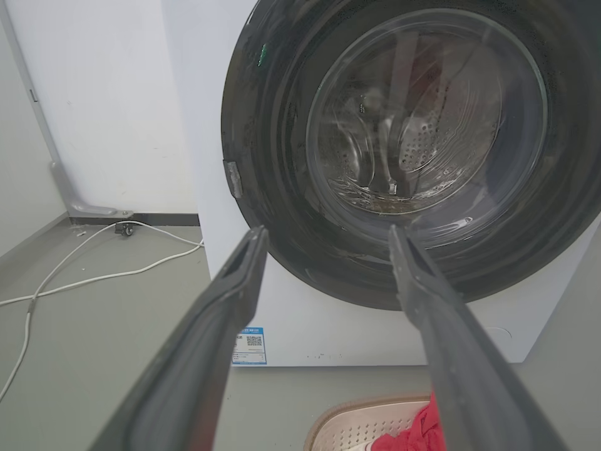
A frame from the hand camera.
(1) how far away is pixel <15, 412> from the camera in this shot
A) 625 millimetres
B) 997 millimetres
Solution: A) 625 millimetres
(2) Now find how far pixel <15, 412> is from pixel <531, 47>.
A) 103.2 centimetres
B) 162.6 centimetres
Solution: A) 103.2 centimetres
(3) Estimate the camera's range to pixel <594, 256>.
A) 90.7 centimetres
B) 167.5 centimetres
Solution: A) 90.7 centimetres
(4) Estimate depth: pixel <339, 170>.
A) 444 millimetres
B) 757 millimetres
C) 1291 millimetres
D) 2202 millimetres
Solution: A) 444 millimetres
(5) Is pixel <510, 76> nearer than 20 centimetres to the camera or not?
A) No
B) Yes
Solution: A) No
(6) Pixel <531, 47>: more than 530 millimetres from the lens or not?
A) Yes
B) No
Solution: B) No
